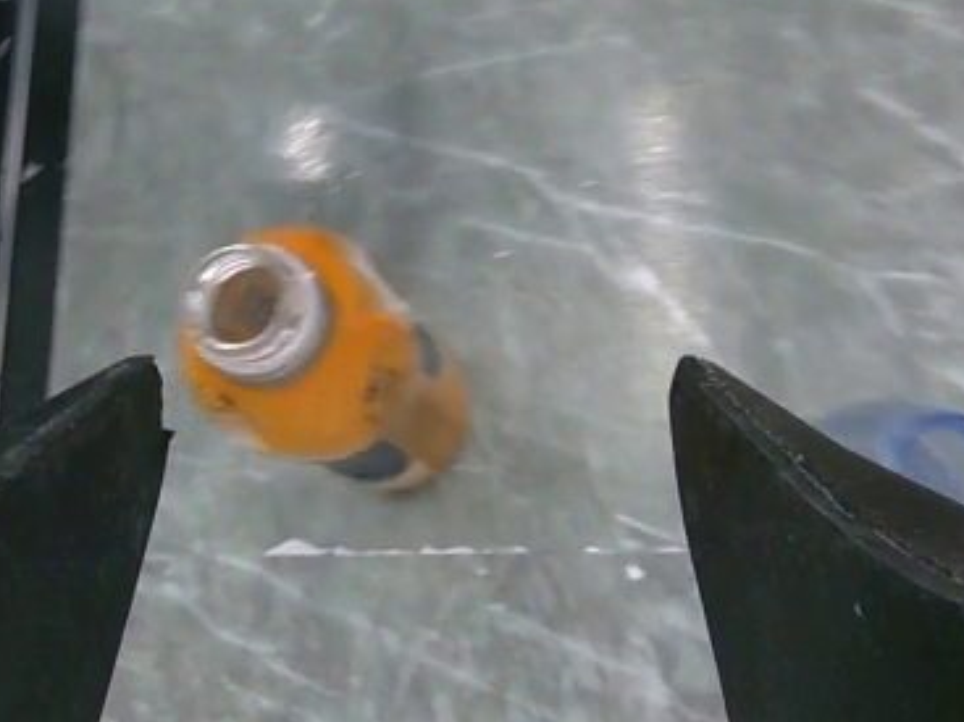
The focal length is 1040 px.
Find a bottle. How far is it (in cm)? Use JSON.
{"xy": [306, 355], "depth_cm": 24.8}
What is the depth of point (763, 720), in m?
0.107
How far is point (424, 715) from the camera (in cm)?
41.1
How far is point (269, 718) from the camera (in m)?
0.417
